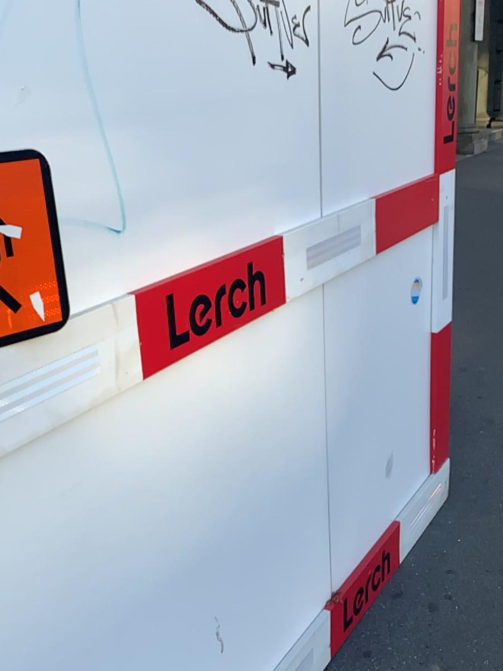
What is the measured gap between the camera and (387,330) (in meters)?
2.43

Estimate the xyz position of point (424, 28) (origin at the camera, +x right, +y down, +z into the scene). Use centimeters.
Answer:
(48, -85, 243)

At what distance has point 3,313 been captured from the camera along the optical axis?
116 cm

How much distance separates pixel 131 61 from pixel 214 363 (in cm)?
59

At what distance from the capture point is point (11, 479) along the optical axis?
1243 mm

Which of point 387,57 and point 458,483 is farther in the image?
point 458,483

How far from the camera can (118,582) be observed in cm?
150

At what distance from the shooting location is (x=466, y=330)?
15.3 ft

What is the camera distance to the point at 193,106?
60.5 inches

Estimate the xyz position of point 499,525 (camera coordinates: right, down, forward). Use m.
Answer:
(0.80, 0.61, 2.84)

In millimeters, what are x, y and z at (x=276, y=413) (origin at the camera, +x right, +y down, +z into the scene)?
(54, 171, 1938)

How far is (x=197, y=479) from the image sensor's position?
1.69 meters

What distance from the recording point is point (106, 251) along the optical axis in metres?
1.34

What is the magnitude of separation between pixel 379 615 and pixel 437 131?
4.57 ft

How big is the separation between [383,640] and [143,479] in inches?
42.8

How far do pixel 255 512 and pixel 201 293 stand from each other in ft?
1.83

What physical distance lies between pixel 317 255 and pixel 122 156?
2.42 feet

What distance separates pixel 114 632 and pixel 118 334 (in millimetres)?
514

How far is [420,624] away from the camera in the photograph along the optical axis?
7.76ft
